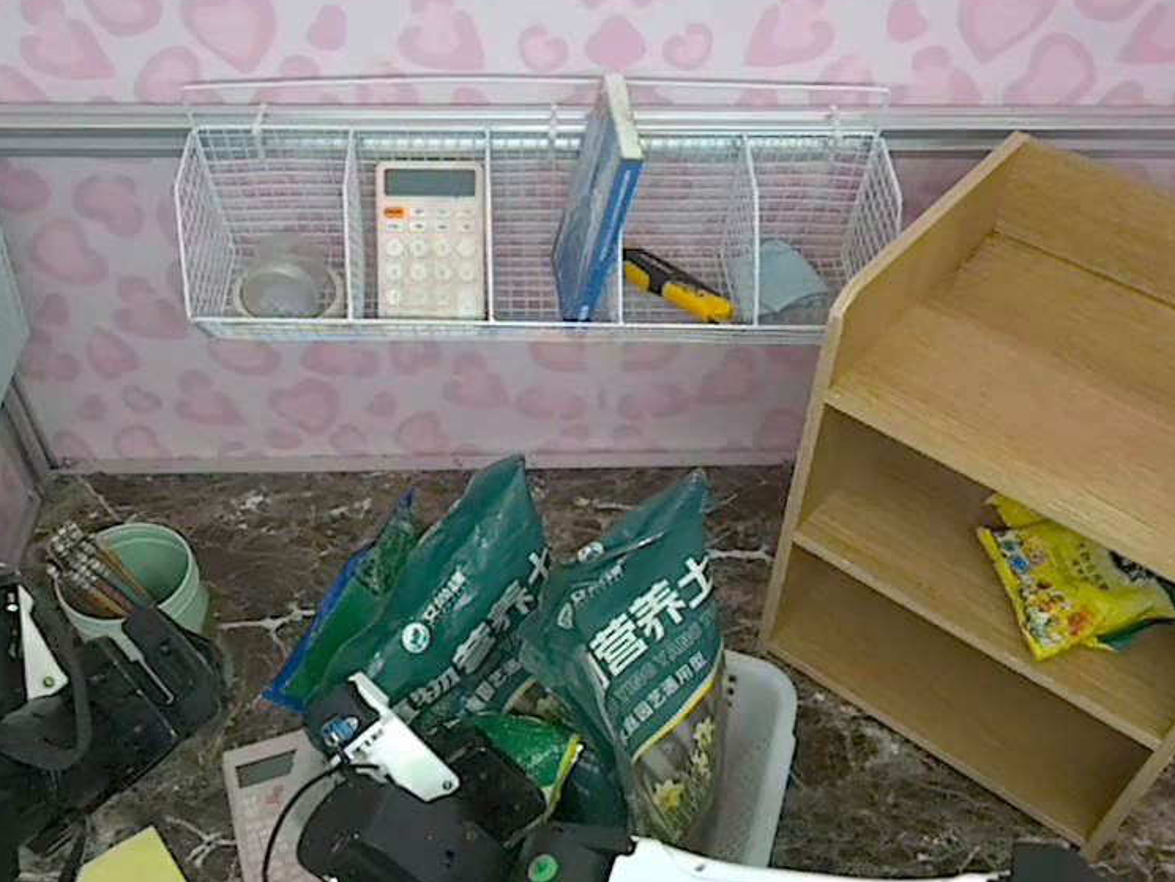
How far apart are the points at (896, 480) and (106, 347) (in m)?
0.76
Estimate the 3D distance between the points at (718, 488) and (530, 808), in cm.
57.9
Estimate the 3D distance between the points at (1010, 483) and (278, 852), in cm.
61.1
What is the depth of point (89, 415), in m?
1.22
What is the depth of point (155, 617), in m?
0.60
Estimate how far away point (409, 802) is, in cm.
59.2
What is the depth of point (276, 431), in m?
1.24
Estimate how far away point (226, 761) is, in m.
1.00
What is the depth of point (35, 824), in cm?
50.3
